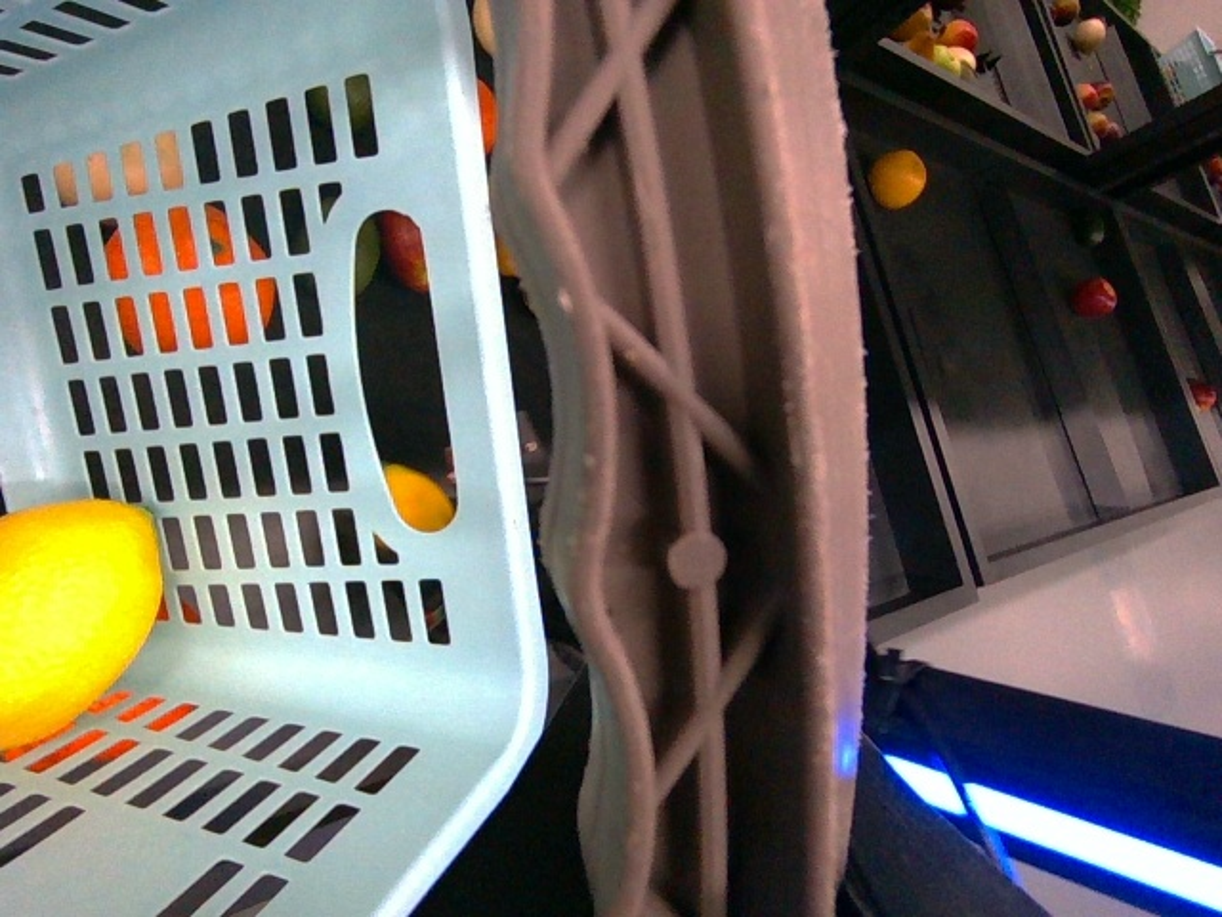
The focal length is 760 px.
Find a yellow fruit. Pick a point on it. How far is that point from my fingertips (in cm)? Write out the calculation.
Where the fingertips would meet: pixel (676, 626), depth: about 10.2 cm
Yellow fruit: pixel (67, 612), depth: about 24.6 cm
Ahead = object depth - fingertip depth = 24.6 - 10.2 = 14.4 cm
Right of the fingertips: about -18.5 cm
Down from the fingertips: about 2.6 cm
Straight-line distance = sqrt(ahead^2 + right^2 + down^2) = sqrt(14.4^2 + (-18.5)^2 + 2.6^2) = 23.6 cm
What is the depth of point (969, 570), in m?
0.877
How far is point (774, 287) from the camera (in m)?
0.065
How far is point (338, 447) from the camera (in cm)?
27.1
